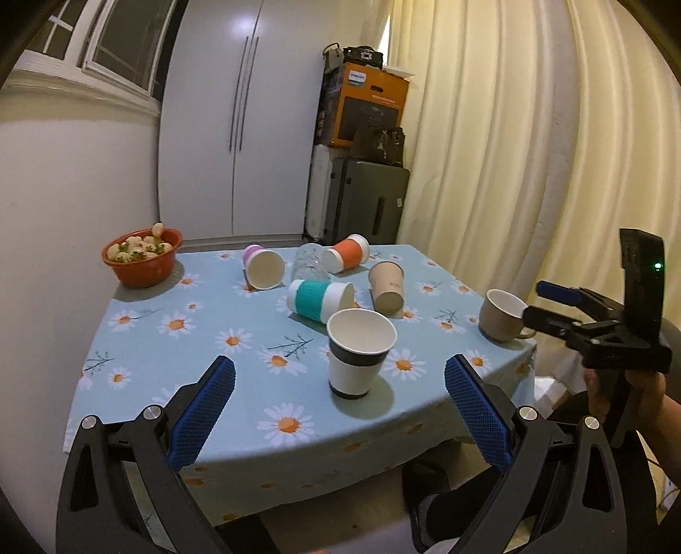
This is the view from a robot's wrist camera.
Find the depth of point (167, 191).
a: 1.32 metres
b: 0.42 metres
c: 0.74 metres
d: 0.24 metres
a
Quick one: depth of point (285, 151)?
a: 2.70 metres
b: 1.52 metres
c: 4.81 metres
d: 8.56 metres
b
What's the range from the camera to point (501, 239)?
a: 1.52 metres
b: 0.96 metres
c: 3.79 metres
d: 2.40 metres
b
Depth estimate for point (413, 345), please.
a: 0.24 metres
b: 0.40 metres
c: 0.66 metres
b
How far off is point (403, 113) from whoever took this picture?
a: 1.37 metres
b: 0.63 metres
c: 2.97 metres
a
i need the depth for point (137, 291)
a: 0.06 metres
b: 0.40 metres
c: 0.21 metres
d: 0.12 metres
b
From the camera, how far is point (398, 116)?
a: 2.38 metres
b: 0.79 metres
c: 0.45 metres
d: 1.37 metres
d
